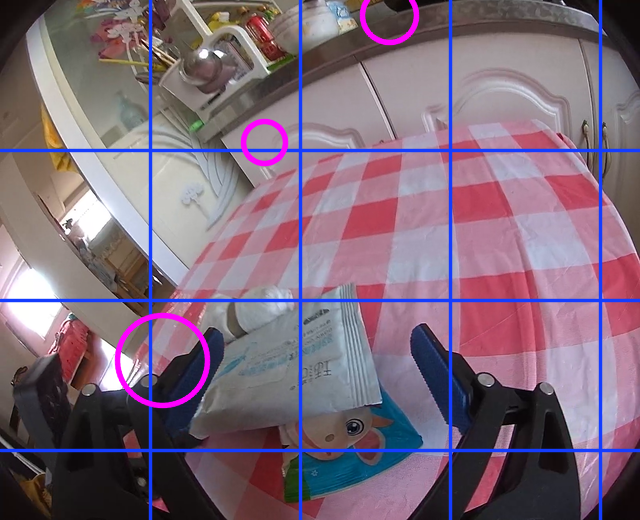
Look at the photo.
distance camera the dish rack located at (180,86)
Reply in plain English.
Looks like 36.8 cm.
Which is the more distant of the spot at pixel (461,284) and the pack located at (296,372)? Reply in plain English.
The spot at pixel (461,284) sits farther back.
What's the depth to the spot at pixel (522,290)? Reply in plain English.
Roughly 11.4 cm from the viewpoint.
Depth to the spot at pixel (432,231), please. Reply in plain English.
About 18.9 cm from the camera.
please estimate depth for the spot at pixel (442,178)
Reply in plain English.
It's about 22.9 cm away.
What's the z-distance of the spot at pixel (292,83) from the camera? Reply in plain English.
Roughly 36.2 cm from the viewpoint.
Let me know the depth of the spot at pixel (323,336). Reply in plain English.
It's about 13.5 cm away.
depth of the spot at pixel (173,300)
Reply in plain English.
That's 36.4 cm.
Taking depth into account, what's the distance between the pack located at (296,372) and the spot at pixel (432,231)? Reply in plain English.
Best guess: 15.4 cm.
